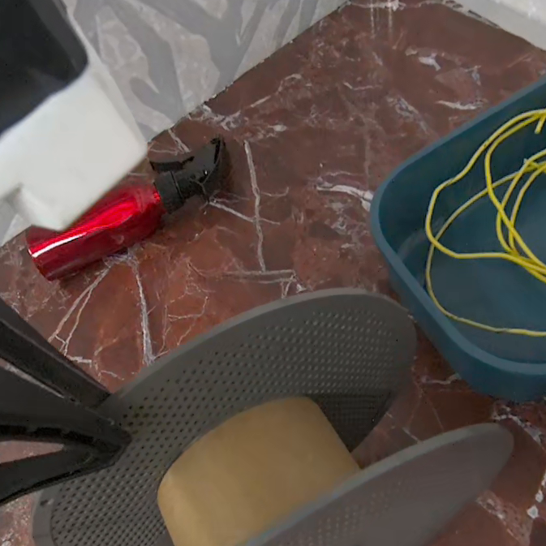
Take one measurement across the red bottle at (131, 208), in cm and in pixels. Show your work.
True size ~ 18.4 cm
Edge pixels: (33, 262), (227, 157)
Size in the image = sqrt((227 - 33)**2 + (262 - 157)**2) = 221 px
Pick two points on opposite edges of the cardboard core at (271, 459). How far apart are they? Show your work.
True size ~ 7.9 cm
Edge pixels: (167, 527), (329, 422)
Size in the image = sqrt((329 - 167)**2 + (527 - 422)**2) = 193 px
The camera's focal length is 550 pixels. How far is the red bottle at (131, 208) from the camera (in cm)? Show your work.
Depth = focal length * true size / size in the image = 550 * 18.4 / 221 = 45.8 cm
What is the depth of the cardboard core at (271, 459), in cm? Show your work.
Depth = focal length * true size / size in the image = 550 * 7.9 / 193 = 22.5 cm
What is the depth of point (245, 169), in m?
0.493
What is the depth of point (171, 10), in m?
0.543
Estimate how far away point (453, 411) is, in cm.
34.7
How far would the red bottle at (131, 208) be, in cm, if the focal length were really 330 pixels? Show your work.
Depth = focal length * true size / size in the image = 330 * 18.4 / 221 = 27.5 cm
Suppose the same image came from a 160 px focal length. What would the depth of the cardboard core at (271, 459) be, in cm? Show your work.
Depth = focal length * true size / size in the image = 160 * 7.9 / 193 = 6.5 cm
